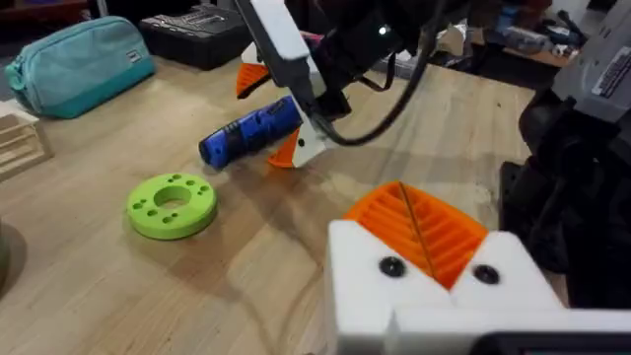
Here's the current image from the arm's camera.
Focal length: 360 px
Question: Less than 300 millimeters between the lens and the screwdriver at [246, 133]?
Answer: No.

Question: Figure out whether the spot at [397, 98] or the spot at [97, 104] is nearer the camera.
Answer: The spot at [97, 104].

Question: The spot at [510, 226] and the spot at [192, 243]: which is further from the camera?
Answer: The spot at [510, 226].

Question: I need to know which of the spot at [275, 301] and the spot at [115, 102] is farther from the camera.
Answer: The spot at [115, 102].

Question: Work out how far the spot at [65, 180] is from the camera's viewpoint. Measure in millimeters. Roughly is fine.
Answer: 411 millimeters.

